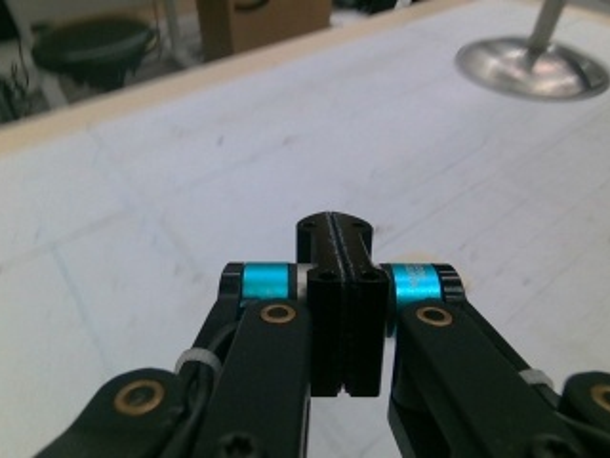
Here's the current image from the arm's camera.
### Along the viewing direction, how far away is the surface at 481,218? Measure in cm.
about 27.7 cm

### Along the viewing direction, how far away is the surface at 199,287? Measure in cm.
about 23.4 cm

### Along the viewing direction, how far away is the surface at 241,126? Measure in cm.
about 35.8 cm

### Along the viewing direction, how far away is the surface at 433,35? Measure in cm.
about 51.4 cm

